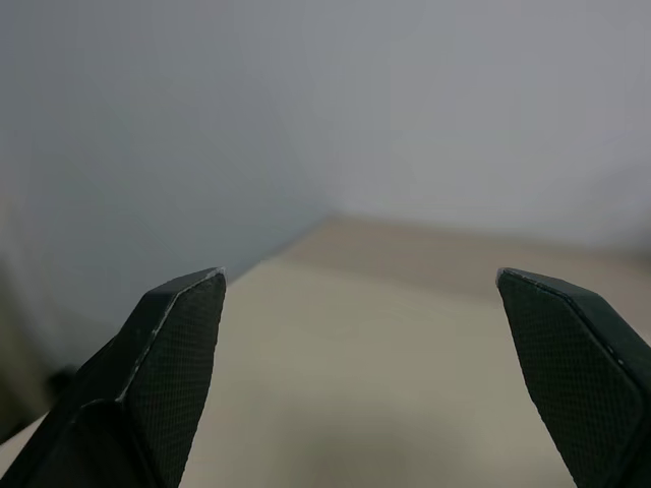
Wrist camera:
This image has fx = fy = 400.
Please tell me the depth of the point at (607,459) as seen from the camera.
A. 63 millimeters B. 92 millimeters C. 29 millimeters D. 42 millimeters
Answer:
A
how far away is the point at (163,381) from the camera in this shot
A. 66 millimeters B. 33 millimeters C. 17 millimeters D. 8 millimeters
Answer:
A
Range to the point at (518,337)?
A. 94 millimeters B. 233 millimeters C. 369 millimeters D. 148 millimeters
Answer:
A
How far is the point at (172,462) from me, looking through this camera?
A. 45 millimeters B. 68 millimeters C. 29 millimeters
Answer:
B
Estimate the camera's range to the point at (136,190).
A. 835 millimeters B. 374 millimeters C. 559 millimeters
Answer:
A
